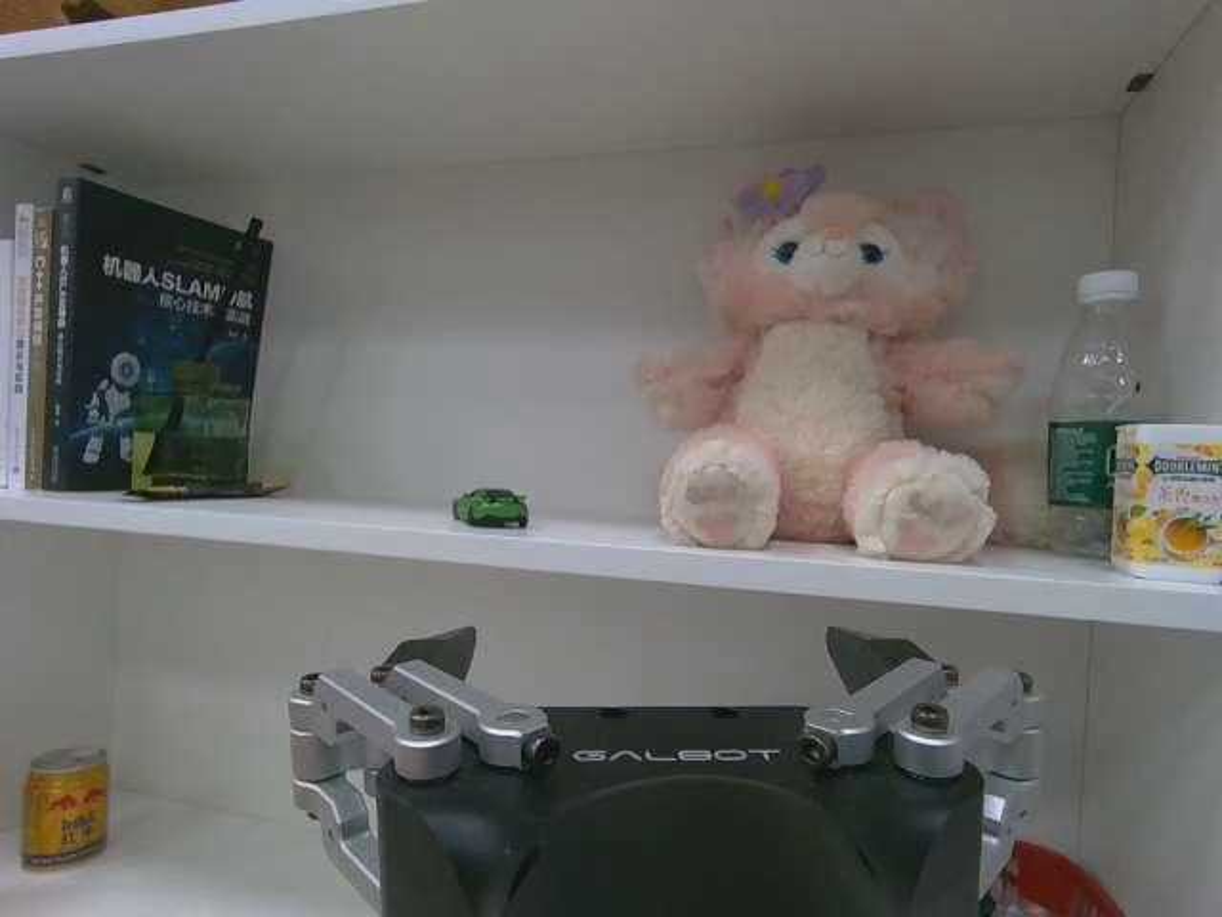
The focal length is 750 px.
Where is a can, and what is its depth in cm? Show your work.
Pixel: (62, 854)
Edges: (65, 749), (65, 862)
Apparent size = 862 - 749 = 113 px
Real size ≈ 9.6 cm
Depth = focal length · real size / apparent size = 750 · 9.6 / 113 = 63.7 cm
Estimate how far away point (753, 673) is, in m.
0.631
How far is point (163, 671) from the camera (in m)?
0.805
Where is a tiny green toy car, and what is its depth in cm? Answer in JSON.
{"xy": [493, 509], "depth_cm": 48.3}
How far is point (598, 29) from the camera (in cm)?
47.1
